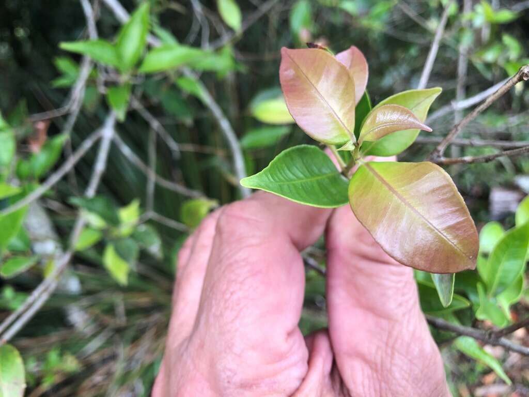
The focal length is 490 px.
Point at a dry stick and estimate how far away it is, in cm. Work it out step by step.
Location: (152, 172)
Edges: (113, 140), (202, 196)
Span in pixels = sqrt((202 - 113)^2 + (196 - 140)^2) = 105 px
Actual span ≈ 7.1 cm
Distance = focal length * actual span / span in pixels = 490 * 7.1 / 105 = 33.1 cm
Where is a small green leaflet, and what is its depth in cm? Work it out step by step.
Location: (302, 178)
Edges: (243, 179), (346, 185)
Span in pixels = sqrt((346 - 243)^2 + (185 - 179)^2) = 103 px
Actual span ≈ 2.9 cm
Distance = focal length * actual span / span in pixels = 490 * 2.9 / 103 = 13.8 cm
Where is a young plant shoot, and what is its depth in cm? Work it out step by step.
Location: (374, 186)
Edges: (283, 48), (461, 269)
Span in pixels = sqrt((461 - 283)^2 + (269 - 48)^2) = 284 px
Actual span ≈ 7.5 cm
Distance = focal length * actual span / span in pixels = 490 * 7.5 / 284 = 12.9 cm
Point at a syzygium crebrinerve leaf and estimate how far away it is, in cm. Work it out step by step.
Location: (415, 215)
Edges: (357, 170), (475, 261)
Span in pixels = sqrt((475 - 357)^2 + (261 - 170)^2) = 149 px
Actual span ≈ 3.6 cm
Distance = focal length * actual span / span in pixels = 490 * 3.6 / 149 = 11.8 cm
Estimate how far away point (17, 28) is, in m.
0.472
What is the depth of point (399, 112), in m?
0.117
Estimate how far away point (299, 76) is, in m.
0.131
